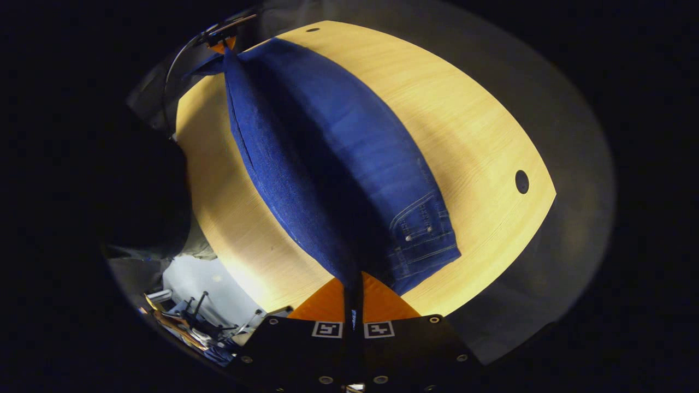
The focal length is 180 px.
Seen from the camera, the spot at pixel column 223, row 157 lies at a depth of 27 centimetres.
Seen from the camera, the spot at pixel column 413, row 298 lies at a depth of 24 centimetres.
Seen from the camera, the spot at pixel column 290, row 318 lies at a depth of 6 centimetres.
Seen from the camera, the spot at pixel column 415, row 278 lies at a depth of 23 centimetres.
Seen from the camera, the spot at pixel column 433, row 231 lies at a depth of 23 centimetres.
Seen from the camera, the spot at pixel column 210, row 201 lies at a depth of 27 centimetres.
